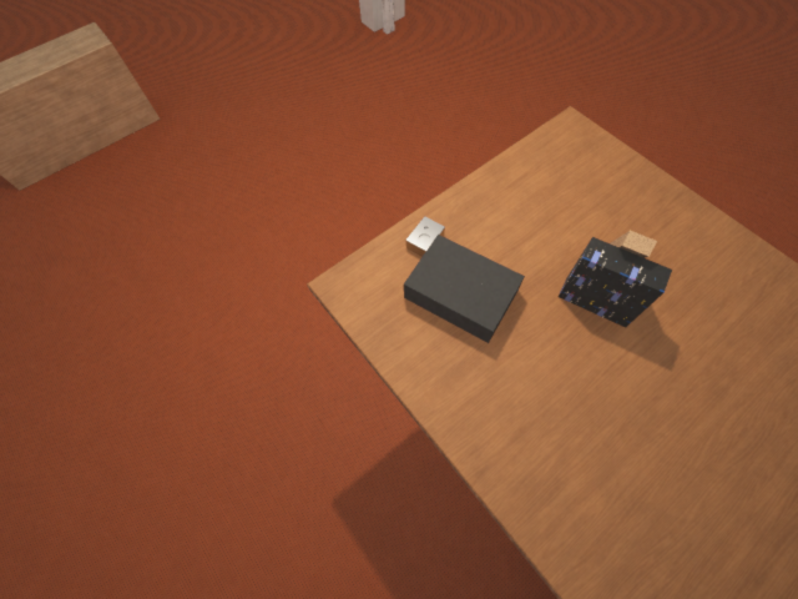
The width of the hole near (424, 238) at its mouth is 2.4cm.
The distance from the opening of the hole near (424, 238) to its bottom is 0.3cm.
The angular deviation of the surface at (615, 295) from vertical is 0 deg.
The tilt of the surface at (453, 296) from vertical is 90 deg.
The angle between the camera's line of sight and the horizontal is 64 deg.
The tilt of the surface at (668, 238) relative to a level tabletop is 0 deg.
